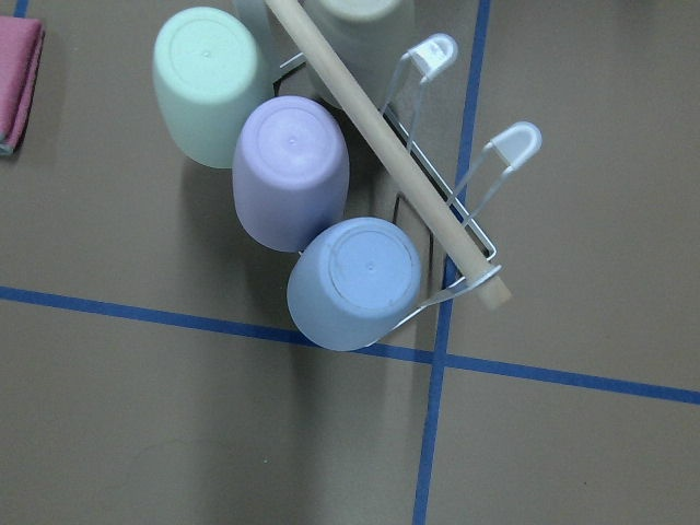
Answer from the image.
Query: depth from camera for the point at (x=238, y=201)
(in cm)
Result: 30.9
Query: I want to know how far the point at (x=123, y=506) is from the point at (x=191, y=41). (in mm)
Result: 344
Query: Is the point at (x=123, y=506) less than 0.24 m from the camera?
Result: no
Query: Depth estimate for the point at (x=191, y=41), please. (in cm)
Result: 26.9
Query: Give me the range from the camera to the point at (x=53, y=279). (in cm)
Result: 41.1
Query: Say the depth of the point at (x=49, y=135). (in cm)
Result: 42.5
